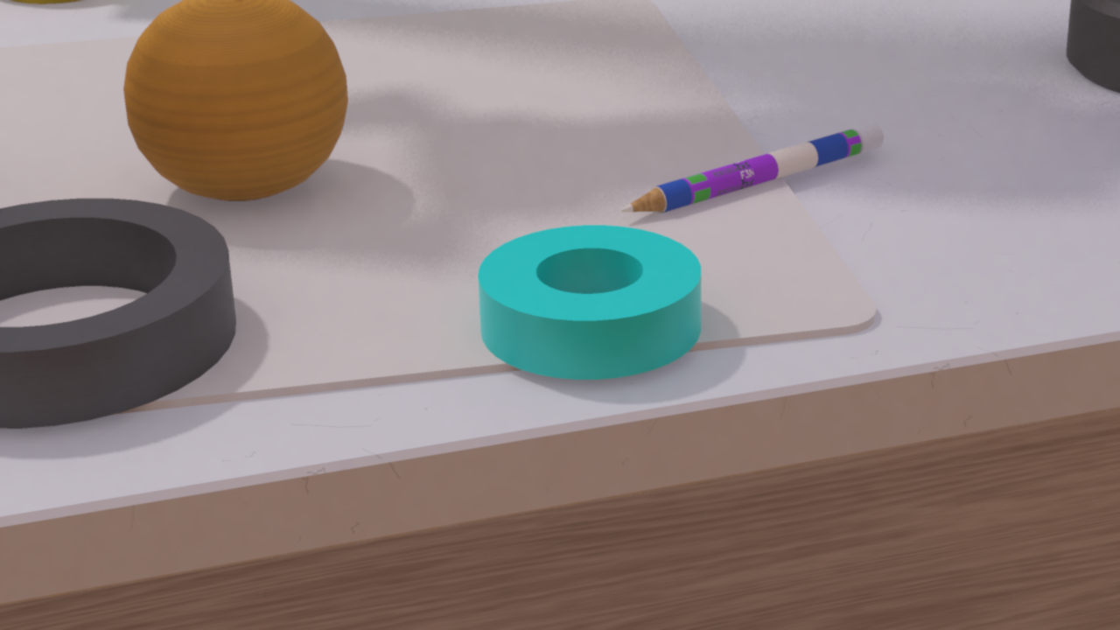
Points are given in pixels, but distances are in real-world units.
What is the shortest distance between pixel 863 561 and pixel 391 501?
1.06 meters

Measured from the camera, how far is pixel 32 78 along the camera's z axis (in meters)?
0.82

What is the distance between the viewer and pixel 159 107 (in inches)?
26.10

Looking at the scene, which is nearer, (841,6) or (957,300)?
(957,300)

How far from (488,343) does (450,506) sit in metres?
0.06

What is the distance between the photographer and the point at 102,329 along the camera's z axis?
56.0 centimetres

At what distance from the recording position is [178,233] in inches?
24.32

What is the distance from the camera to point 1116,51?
30.29 inches

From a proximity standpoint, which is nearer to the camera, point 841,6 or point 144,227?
point 144,227

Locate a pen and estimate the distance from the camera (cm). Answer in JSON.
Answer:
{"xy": [759, 170], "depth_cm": 69.5}

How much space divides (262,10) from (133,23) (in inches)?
9.40

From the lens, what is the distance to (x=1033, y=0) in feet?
2.90

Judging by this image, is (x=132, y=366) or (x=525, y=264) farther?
(x=525, y=264)

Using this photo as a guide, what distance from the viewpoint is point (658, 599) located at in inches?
60.17

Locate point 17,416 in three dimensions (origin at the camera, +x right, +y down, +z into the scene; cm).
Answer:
(-15.1, 2.8, 55.8)

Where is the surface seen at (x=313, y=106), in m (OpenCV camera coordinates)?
(-0.082, -0.070, 0.670)

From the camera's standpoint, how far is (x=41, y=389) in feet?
1.82

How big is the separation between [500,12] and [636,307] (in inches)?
13.24
